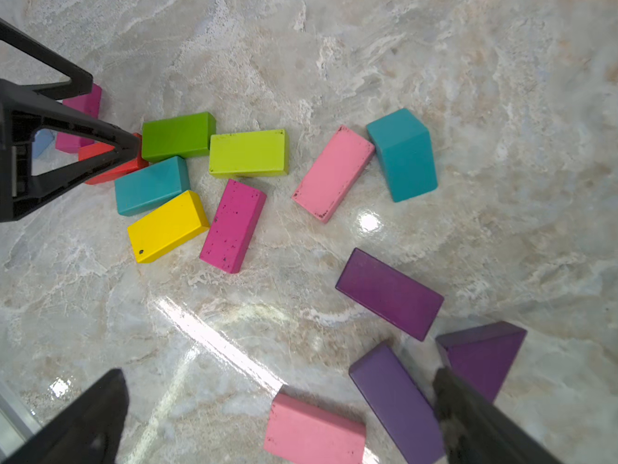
> With the gripper opened to 5.3 centimetres, will the purple block located at [394, 406] fit between the fingers? Yes or no?
Yes
> Is the purple wedge nearer the camera than the pink block located at [314, 440], or is it the reverse?
purple wedge
> Estimate the distance from the camera to the purple block located at [394, 406]. Measure in cm. Leave out the unit.
18.5
